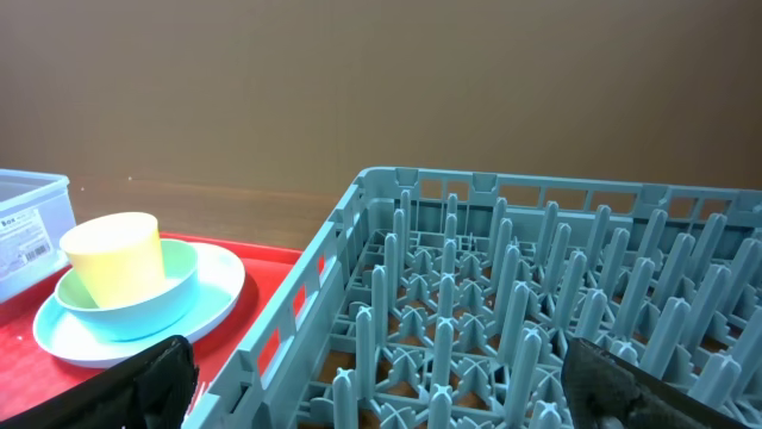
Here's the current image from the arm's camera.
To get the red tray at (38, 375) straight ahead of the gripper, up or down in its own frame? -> down
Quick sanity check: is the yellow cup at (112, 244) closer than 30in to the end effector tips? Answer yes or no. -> yes
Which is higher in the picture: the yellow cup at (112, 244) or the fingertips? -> the yellow cup at (112, 244)
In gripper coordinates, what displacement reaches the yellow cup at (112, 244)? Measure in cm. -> 22.8cm to the left, 8.9cm down, 21.3cm forward
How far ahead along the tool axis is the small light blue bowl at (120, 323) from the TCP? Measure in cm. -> about 17.8cm
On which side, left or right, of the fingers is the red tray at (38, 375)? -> left
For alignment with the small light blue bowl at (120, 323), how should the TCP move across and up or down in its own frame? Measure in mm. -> 214mm to the left, 144mm down
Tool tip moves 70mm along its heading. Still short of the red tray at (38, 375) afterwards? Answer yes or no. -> yes
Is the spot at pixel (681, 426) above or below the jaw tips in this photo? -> below
